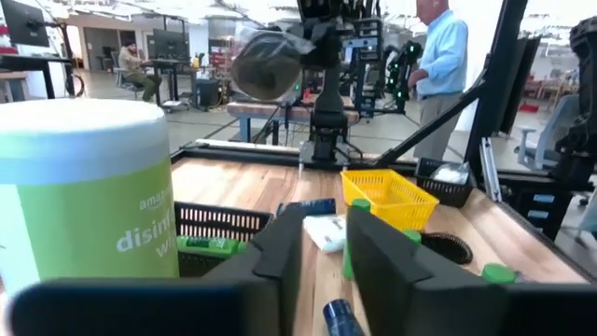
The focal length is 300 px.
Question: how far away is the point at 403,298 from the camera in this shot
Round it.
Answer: The point at 403,298 appears at a camera distance of 0.06 metres.

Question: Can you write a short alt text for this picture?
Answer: A robot workspace with a wooden tabletop holding baskets, bottles and a wipes canister.

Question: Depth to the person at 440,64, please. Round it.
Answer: From where the picture was taken, the person at 440,64 is about 1.84 metres away.

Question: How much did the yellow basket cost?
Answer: Can't tell from the photo.

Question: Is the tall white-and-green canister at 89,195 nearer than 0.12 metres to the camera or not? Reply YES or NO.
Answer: NO

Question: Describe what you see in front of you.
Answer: I see a wooden work surface with a white-and-green canister, black and yellow baskets and some bottles, with robotic equipment and people in a large workshop behind it.

